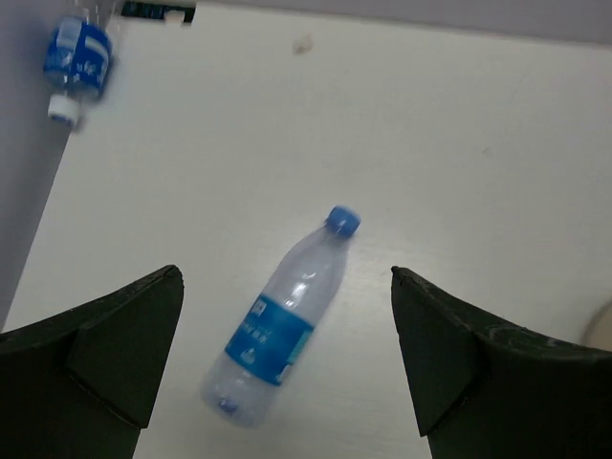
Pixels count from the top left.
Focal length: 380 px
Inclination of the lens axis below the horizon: 74°
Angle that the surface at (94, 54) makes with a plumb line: 25°
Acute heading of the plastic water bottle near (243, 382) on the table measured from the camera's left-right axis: 59°
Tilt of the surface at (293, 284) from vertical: 73°
